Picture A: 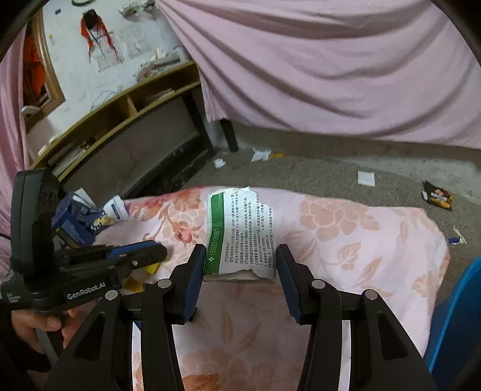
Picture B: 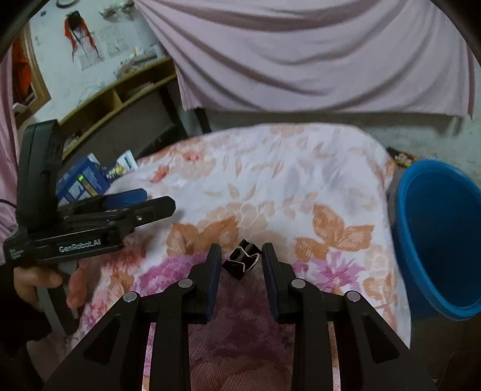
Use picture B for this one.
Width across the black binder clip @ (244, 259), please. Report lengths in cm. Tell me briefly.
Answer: The black binder clip @ (244, 259) has a width of 1.8 cm.
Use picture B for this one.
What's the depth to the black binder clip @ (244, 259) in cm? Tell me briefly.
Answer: The distance from the camera to the black binder clip @ (244, 259) is 11.7 cm.
